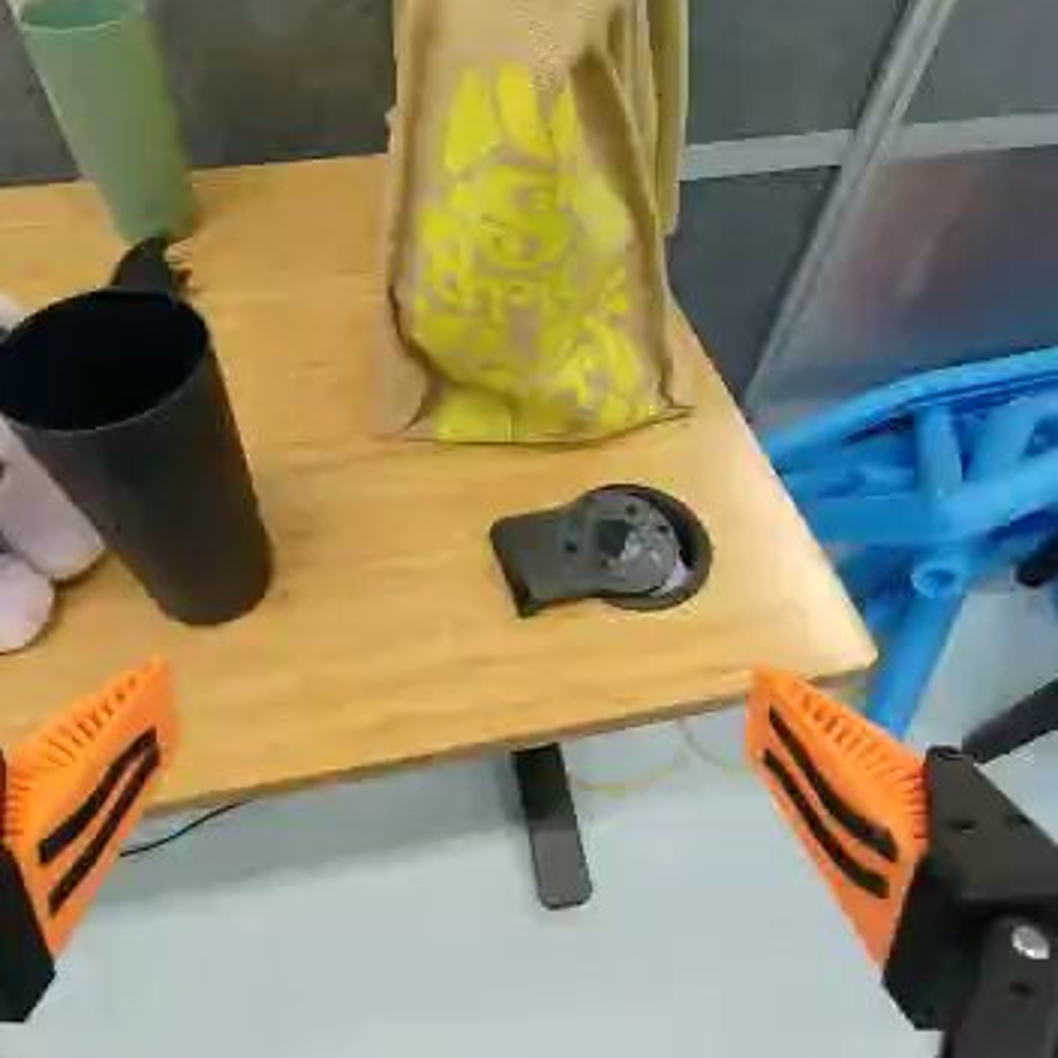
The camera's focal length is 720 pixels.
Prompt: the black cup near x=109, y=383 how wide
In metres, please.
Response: 0.08 m.

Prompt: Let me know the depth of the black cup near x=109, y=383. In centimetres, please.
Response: 34 cm.

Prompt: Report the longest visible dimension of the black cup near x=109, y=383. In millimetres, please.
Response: 165 mm.

